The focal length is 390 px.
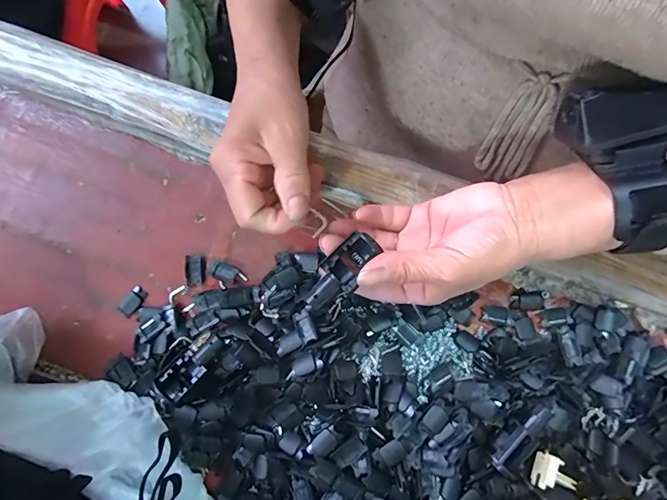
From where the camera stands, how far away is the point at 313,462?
10.29 inches

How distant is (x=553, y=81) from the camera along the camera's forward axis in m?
0.260

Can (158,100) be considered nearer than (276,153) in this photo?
No

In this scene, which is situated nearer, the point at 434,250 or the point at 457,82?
the point at 434,250

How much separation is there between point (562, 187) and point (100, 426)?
34.4 centimetres

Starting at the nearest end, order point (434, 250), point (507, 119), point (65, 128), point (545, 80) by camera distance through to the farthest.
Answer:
point (434, 250) < point (545, 80) < point (507, 119) < point (65, 128)

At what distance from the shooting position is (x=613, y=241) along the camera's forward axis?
0.218 meters

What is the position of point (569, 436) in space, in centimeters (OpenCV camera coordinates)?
(16.6, 13.1, 27.5)

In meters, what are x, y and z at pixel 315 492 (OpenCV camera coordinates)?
(-0.012, 0.165, 0.265)

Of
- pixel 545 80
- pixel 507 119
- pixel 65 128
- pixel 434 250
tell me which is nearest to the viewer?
pixel 434 250

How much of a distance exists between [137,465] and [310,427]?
12.8 centimetres

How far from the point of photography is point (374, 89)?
36.0 centimetres

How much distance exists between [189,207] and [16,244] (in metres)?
0.143

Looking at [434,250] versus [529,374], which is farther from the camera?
[529,374]

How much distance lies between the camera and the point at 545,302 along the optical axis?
296 millimetres

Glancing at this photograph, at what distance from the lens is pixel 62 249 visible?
0.311m

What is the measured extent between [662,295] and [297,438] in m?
0.280

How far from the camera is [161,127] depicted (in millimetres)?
301

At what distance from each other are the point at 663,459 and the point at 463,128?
0.274m

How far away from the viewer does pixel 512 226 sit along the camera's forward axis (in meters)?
0.219

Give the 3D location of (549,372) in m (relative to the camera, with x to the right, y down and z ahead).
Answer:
(0.154, 0.087, 0.277)

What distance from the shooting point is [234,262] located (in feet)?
1.008
